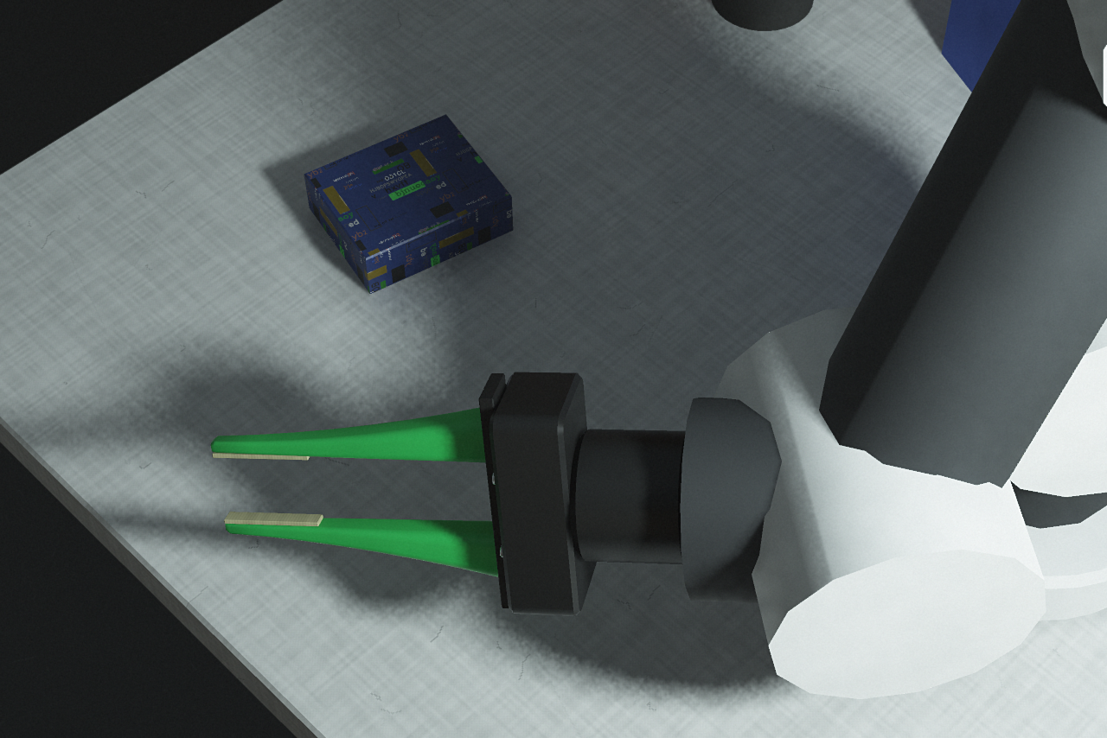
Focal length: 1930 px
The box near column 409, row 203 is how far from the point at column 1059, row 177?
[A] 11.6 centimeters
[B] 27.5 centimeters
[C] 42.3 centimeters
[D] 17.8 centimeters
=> [C]
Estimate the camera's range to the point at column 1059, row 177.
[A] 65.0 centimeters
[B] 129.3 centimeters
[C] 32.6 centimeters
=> [A]
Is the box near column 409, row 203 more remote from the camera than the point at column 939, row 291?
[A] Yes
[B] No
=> [A]
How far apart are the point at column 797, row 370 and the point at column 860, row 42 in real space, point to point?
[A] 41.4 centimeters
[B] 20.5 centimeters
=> [A]
